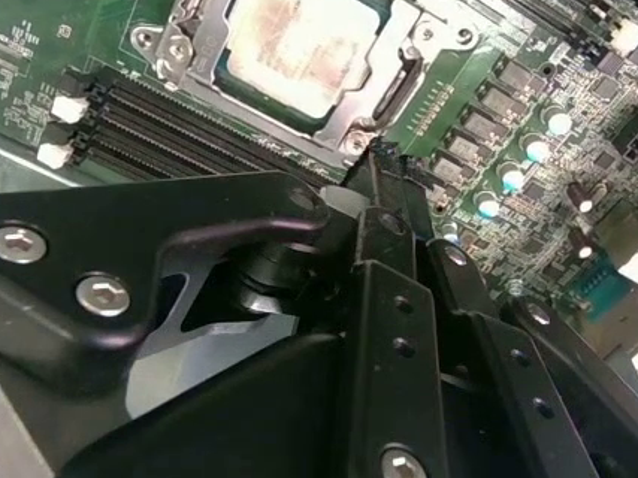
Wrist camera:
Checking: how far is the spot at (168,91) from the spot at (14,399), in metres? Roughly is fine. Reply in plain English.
Around 0.16 m, point to point.
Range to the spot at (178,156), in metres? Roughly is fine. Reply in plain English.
It's 0.23 m away.
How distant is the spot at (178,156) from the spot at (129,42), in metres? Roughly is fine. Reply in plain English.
About 0.04 m apart.
